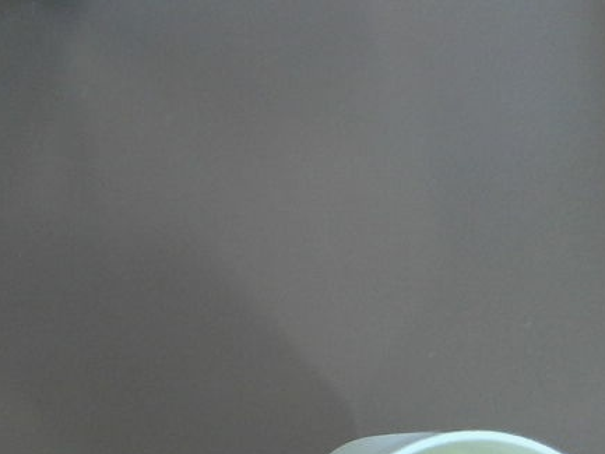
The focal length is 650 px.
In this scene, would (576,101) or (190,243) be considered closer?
(190,243)

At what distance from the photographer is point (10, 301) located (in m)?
0.221

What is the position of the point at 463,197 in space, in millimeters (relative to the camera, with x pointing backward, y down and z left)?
(-250, -11, -60)

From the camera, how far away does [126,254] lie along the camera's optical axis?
0.749 feet

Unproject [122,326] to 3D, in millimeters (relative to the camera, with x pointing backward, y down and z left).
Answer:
(-228, 35, 64)

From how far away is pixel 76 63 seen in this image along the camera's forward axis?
226 mm

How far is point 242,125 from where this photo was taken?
0.236m

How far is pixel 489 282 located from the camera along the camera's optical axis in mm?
252

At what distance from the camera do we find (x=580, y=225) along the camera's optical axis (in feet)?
0.847

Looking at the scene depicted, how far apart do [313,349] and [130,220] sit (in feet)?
0.268

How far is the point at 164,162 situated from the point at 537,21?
5.97 inches

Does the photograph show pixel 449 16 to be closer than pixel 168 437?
No

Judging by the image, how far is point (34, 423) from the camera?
22.2 cm

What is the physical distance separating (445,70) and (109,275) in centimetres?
14.6

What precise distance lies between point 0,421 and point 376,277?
0.473ft

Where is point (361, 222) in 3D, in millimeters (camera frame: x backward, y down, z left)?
(-244, -2, -22)

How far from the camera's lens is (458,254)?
0.250m

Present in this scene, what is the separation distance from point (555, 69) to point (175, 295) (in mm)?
168

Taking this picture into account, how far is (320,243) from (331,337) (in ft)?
0.114

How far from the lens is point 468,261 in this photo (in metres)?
0.251
